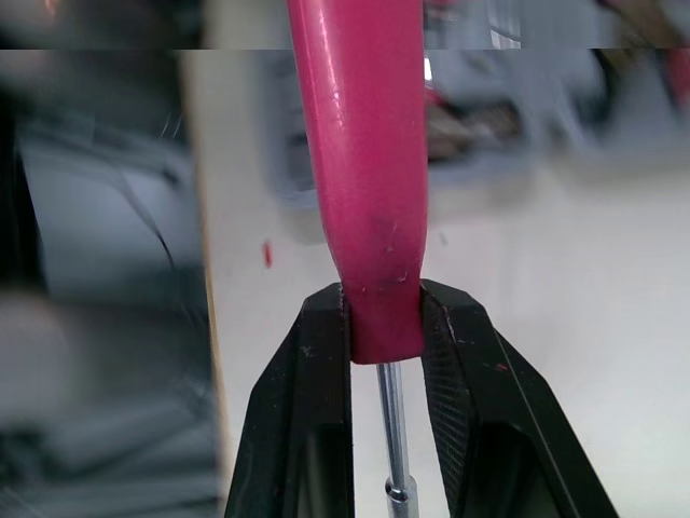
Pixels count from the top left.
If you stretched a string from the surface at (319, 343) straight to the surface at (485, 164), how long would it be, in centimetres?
approx 13.3 centimetres

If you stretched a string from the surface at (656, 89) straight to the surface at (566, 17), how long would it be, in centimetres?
approx 4.8 centimetres

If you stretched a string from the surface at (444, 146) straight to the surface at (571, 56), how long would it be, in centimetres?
approx 6.6 centimetres

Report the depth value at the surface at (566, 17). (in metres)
Depth: 0.178 metres.

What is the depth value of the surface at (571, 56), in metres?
It's 0.177 metres away.

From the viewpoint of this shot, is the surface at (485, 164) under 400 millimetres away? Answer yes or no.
yes

